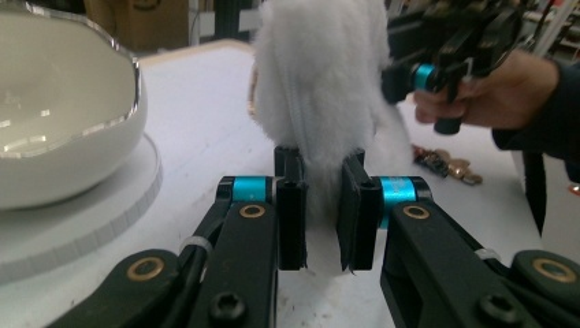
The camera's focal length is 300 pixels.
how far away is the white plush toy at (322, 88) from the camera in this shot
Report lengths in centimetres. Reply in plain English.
Relative to the camera, the white plush toy at (322, 88) sits at a depth of 9.7 centimetres.
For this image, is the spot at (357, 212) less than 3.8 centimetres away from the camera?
Nope
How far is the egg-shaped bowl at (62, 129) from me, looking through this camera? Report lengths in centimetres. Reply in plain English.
The estimated depth of the egg-shaped bowl at (62, 129) from the camera is 21.4 centimetres.
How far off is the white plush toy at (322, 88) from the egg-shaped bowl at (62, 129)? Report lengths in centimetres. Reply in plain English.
As the crow flies, the egg-shaped bowl at (62, 129) to the white plush toy at (322, 88) is 21.2 centimetres.
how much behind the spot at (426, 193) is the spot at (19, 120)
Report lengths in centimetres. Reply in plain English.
The front-to-back separation from the spot at (426, 193) back to the spot at (19, 120) is 12.5 centimetres.
